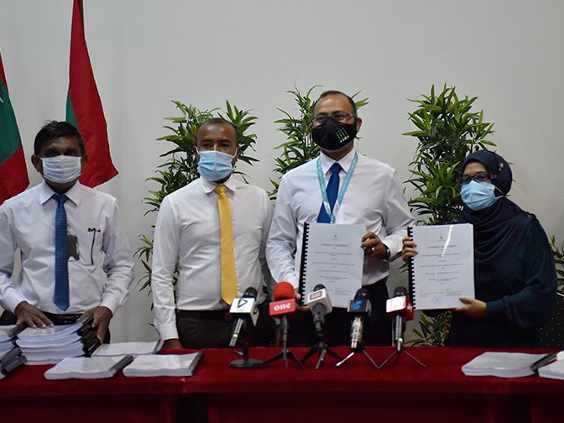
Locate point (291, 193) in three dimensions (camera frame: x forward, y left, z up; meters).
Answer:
(3.19, -0.05, 0.09)

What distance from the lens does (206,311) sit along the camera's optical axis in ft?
10.4

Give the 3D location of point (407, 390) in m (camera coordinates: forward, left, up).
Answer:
(2.15, -0.42, -0.60)

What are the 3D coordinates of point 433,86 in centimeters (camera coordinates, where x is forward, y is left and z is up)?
(450, -106, 88)

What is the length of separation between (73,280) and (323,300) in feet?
4.27

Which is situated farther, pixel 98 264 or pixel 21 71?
pixel 21 71

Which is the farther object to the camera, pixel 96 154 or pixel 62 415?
pixel 96 154

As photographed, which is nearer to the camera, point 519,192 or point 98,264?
point 98,264

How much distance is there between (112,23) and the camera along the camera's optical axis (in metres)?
4.83

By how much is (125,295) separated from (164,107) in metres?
2.13

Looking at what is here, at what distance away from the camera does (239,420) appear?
2.22 metres

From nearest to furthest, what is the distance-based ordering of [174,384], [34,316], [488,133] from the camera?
[174,384]
[34,316]
[488,133]

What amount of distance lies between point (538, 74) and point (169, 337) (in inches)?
133

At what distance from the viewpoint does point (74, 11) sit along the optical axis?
444 centimetres

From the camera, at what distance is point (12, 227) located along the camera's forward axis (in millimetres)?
3026

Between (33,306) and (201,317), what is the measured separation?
0.79m

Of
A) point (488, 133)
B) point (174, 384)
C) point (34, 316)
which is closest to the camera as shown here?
point (174, 384)

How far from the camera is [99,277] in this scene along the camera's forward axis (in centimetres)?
306

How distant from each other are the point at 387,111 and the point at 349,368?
2881 millimetres

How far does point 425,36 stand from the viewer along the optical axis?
478cm

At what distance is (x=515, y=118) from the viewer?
4.78 m

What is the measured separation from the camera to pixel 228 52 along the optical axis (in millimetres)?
4838

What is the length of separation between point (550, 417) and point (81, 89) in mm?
3602
